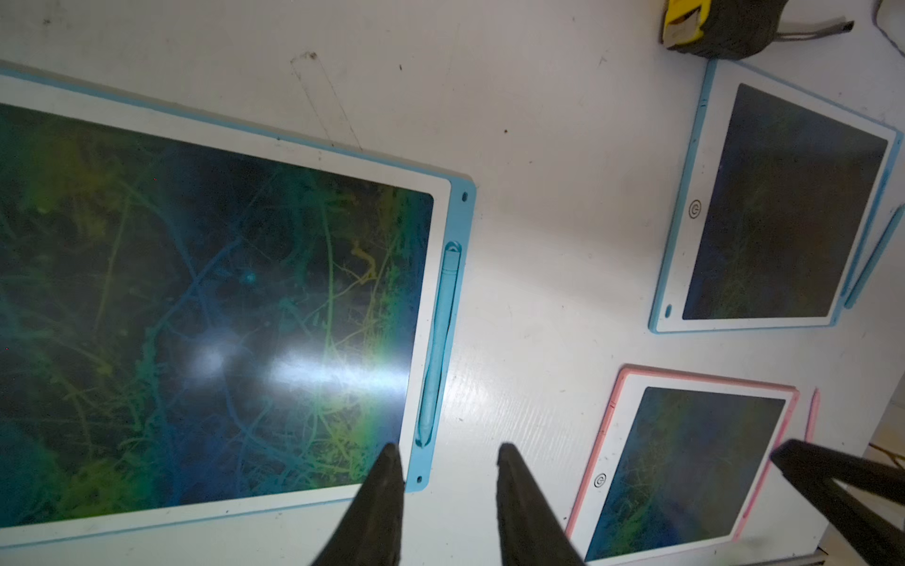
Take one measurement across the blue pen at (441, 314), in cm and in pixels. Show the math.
True size ≈ 12.8 cm
Edge pixels: (422, 445), (453, 242)
Size in the image = sqrt((453 - 422)^2 + (445 - 242)^2) = 205 px
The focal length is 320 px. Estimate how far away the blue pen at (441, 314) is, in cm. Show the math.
Depth = focal length * true size / size in the image = 320 * 12.8 / 205 = 20.0 cm
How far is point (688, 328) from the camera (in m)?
0.280
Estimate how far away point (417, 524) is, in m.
0.225
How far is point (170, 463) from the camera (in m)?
0.158
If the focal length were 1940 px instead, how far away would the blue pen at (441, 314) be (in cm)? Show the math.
Depth = focal length * true size / size in the image = 1940 * 12.8 / 205 = 121.1 cm
